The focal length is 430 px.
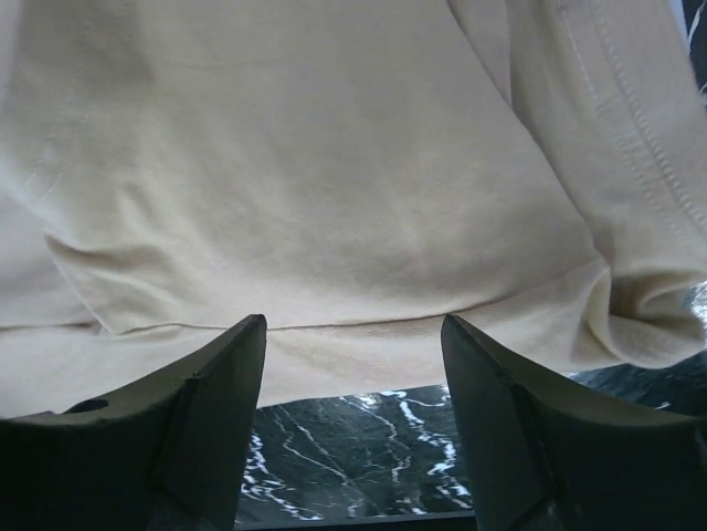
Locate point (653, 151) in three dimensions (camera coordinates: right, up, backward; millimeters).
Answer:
(94, 38, -136)

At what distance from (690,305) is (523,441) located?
0.139 meters

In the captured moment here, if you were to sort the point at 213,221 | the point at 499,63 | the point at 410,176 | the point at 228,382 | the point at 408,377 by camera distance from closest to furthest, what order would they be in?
1. the point at 228,382
2. the point at 499,63
3. the point at 410,176
4. the point at 213,221
5. the point at 408,377

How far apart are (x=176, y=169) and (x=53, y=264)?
0.324ft

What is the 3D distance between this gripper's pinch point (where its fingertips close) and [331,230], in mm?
44

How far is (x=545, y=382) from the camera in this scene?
8.7 cm

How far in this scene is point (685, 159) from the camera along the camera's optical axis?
135 millimetres

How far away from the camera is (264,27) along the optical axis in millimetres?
126

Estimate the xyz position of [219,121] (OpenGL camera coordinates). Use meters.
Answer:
(-0.048, 0.051, -0.148)

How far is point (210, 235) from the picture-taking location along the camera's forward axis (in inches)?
7.19

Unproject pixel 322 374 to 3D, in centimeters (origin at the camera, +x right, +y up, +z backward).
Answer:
(-1.9, -5.6, -23.3)

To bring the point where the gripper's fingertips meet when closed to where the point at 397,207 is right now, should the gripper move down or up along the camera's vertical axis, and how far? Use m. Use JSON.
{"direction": "up", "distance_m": 0.043}

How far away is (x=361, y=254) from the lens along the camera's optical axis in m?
0.181

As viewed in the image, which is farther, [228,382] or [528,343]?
[528,343]

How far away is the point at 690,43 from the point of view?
0.123m

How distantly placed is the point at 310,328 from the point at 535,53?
0.145m

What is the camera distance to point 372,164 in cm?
15.4

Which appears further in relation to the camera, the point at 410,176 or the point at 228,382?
the point at 410,176

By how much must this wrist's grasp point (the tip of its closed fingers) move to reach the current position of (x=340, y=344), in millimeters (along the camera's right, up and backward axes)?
(-7, -17, -64)

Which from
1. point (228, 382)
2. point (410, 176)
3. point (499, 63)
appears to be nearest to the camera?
point (228, 382)

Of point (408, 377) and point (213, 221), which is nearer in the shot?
point (213, 221)

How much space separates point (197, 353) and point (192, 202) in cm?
8.4

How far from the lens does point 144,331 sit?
236mm

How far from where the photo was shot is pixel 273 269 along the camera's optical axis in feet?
0.628

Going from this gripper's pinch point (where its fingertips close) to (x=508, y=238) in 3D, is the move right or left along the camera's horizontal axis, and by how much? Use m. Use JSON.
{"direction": "right", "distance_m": 0.060}

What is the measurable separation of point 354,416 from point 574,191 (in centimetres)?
18.8

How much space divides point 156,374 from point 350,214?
9.5cm
